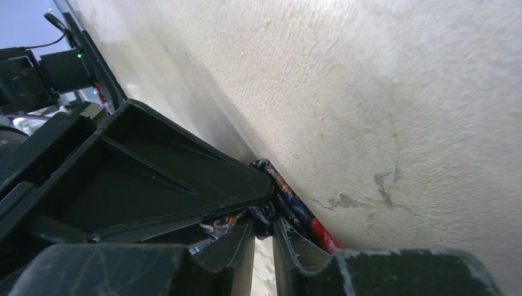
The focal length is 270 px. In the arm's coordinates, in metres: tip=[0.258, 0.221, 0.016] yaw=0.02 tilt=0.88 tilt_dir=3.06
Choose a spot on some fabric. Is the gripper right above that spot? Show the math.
Fabric: at (285, 206)
Spot straight below the gripper: (277, 206)
Gap right in the picture ≈ 0.010 m
Gap up in the picture ≈ 0.014 m
Picture right, in the arm's axes = (cos(yaw), sin(yaw)) = (cos(0.02), sin(0.02)) = (1.000, 0.020)
Picture up, in the arm's axes = (-sin(yaw), cos(yaw)) = (-0.020, 1.000)
Move = gap right × picture right + gap up × picture up = 0.010 × (1.000, 0.020) + 0.014 × (-0.020, 1.000) = (0.010, 0.014) m
Goal = tip + move = (0.258, 0.221) + (0.010, 0.014) = (0.268, 0.235) m
Length of the move = √(0.010² + 0.014²) = 0.017 m
Lined up (within 0.02 m)? 0.017 < 0.02, so yes
